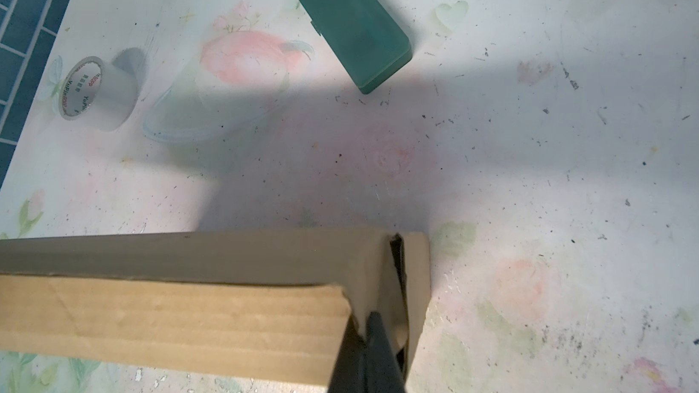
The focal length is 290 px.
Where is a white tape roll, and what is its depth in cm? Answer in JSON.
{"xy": [100, 91], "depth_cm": 39.4}
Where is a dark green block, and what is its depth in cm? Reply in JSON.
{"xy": [370, 45], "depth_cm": 30.5}
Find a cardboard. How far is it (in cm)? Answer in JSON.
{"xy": [236, 304], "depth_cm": 8.8}
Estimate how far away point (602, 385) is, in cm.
20.9
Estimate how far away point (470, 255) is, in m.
0.254
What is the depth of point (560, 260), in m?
0.234
